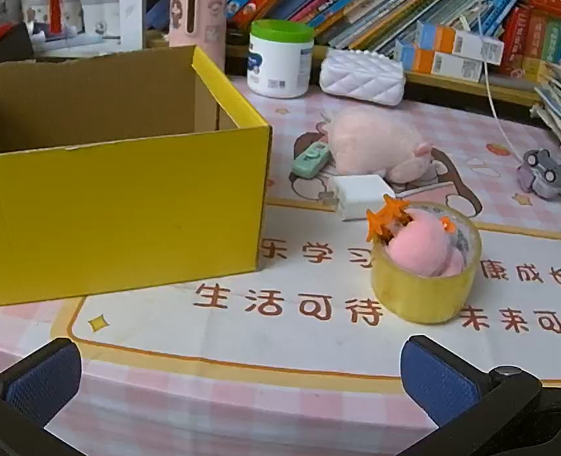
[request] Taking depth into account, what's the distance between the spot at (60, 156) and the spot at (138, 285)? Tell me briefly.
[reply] They're about 117 millimeters apart.
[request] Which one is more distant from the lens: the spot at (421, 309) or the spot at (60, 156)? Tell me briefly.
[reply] The spot at (421, 309) is the farther one.
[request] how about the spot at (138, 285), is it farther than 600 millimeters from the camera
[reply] No.
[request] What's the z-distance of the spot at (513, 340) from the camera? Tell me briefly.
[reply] Roughly 342 millimeters from the viewpoint.
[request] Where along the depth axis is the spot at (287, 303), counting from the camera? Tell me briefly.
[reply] 355 millimeters, roughly.
